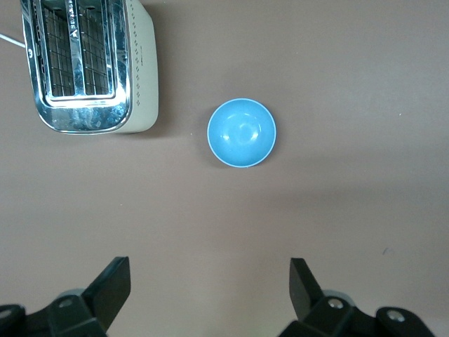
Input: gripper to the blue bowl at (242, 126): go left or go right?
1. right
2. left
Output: 1. right
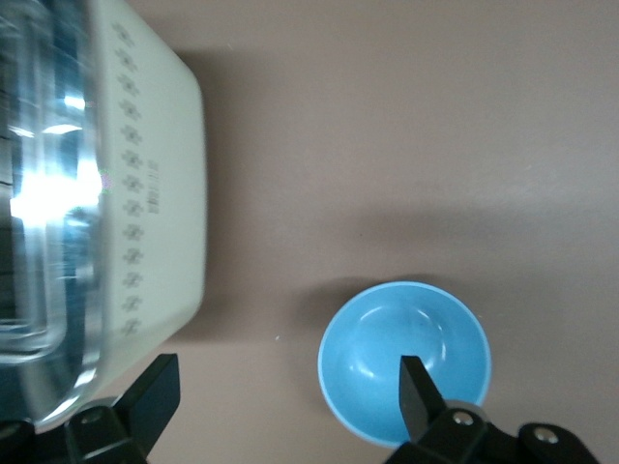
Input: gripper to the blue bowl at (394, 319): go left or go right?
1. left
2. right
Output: 2. right
